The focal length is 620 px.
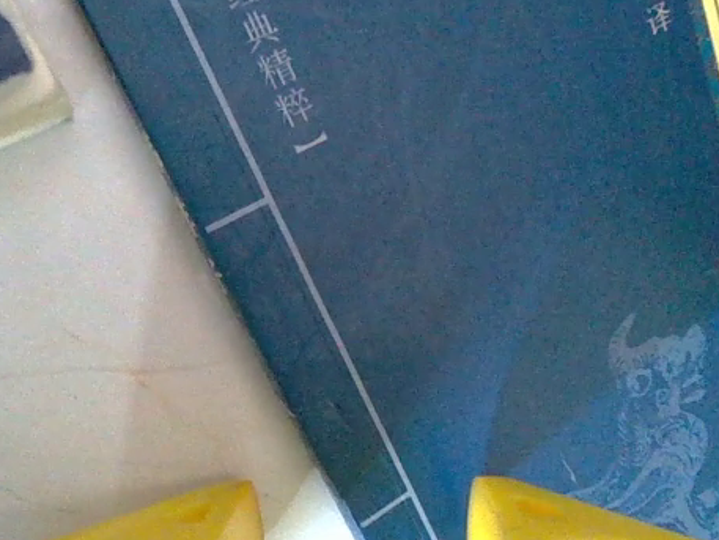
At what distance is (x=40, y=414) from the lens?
3.05 inches

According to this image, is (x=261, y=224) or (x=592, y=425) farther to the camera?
(x=592, y=425)

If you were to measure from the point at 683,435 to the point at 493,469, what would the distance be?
0.039m

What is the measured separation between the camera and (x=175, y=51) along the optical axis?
7.3 cm

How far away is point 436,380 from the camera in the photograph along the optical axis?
91mm

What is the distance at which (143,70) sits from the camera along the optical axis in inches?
2.86

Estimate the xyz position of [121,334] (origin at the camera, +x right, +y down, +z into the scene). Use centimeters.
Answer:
(-3.1, 0.8, 8.0)

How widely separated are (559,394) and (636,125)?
0.145ft

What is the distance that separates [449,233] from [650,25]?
46mm

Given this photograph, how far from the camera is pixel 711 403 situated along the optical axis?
0.111 m

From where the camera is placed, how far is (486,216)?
0.091 meters

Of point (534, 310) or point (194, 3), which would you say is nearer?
point (194, 3)

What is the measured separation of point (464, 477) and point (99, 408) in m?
0.055

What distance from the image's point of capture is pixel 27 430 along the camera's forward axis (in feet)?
0.253

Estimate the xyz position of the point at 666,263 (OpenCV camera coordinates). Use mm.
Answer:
(51, -1, 103)

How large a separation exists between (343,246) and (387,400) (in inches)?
0.93

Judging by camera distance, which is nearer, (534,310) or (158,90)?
(158,90)

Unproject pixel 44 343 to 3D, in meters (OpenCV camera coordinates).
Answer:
(-0.040, 0.009, 0.077)

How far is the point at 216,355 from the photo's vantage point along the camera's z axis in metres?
0.086

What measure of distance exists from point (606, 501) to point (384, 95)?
7.8 centimetres

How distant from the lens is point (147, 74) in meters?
0.073
